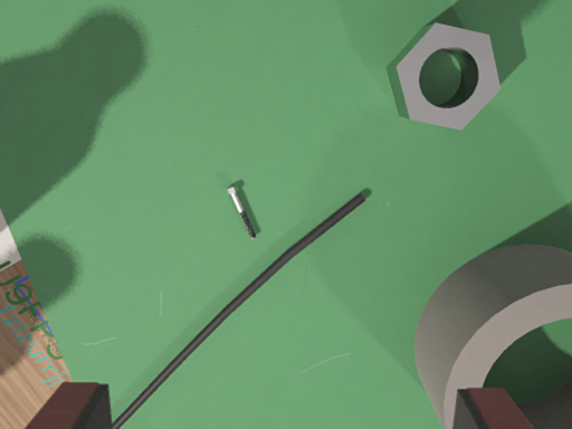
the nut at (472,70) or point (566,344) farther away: Point (566,344)
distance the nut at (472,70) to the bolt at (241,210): 0.117 metres
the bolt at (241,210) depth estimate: 0.234 metres
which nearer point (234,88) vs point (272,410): Point (234,88)
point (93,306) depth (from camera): 0.250 metres
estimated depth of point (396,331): 0.255 metres
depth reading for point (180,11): 0.215 metres
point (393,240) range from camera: 0.243 metres
